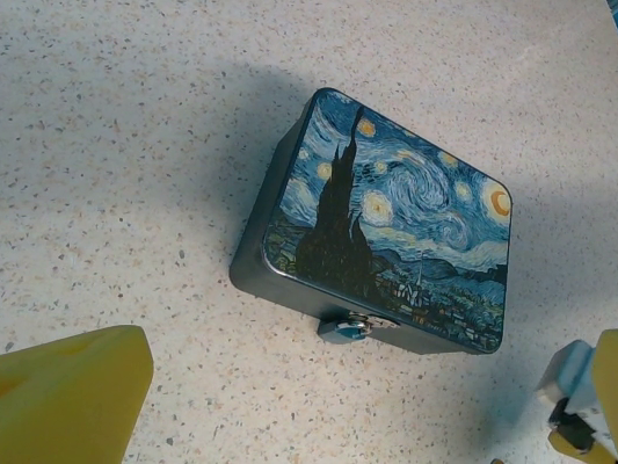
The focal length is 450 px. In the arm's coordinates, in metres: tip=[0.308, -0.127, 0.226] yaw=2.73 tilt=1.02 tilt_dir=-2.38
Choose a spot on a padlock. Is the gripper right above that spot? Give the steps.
Padlock: at (347, 328)
Spot straight below the gripper: (177, 376)
Error right in the image ≈ 0.096 m
Error up in the image ≈ 0.031 m
Image right, in the arm's axes = (cos(yaw), sin(yaw)) = (cos(2.73), sin(2.73)) = (-0.916, 0.400)
Image up, in the arm's axes = (-sin(yaw), cos(yaw)) = (-0.400, -0.916)
Move = error right * image right + error up * image up = 0.096 * (-0.916, 0.400) + 0.031 * (-0.400, -0.916) = (-0.100, 0.010) m
New position = tip + move = (0.308, -0.127) + (-0.100, 0.010) = (0.208, -0.117) m
Distance to move = sqrt((-0.100)^2 + 0.010^2) = 0.100 m
Lined up (within 0.02 m)? 0.100 >= 0.02, so no
